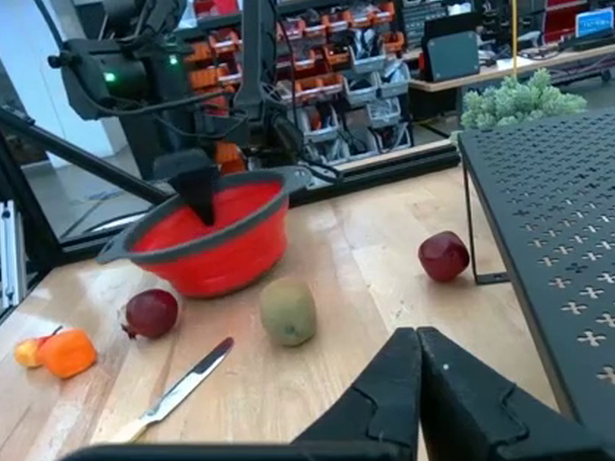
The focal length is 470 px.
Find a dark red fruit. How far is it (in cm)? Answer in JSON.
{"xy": [442, 253], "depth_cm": 42.6}
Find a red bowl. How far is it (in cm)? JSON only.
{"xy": [213, 257], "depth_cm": 47.1}
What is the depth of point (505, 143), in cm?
33.3
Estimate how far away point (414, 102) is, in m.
2.583
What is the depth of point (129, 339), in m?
0.464
